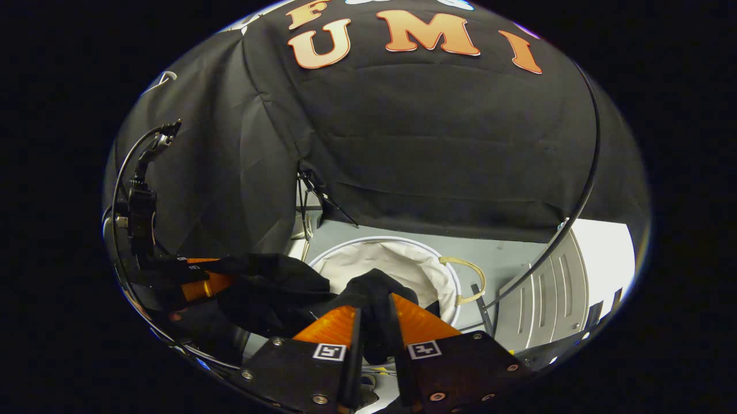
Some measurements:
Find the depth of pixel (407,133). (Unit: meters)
0.702 meters

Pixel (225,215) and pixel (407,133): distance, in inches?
39.8 inches

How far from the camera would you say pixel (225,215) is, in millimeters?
765 millimeters

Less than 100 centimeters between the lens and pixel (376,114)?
yep

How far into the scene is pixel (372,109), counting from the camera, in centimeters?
66.5 centimeters

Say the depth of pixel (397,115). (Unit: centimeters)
65.6 centimeters

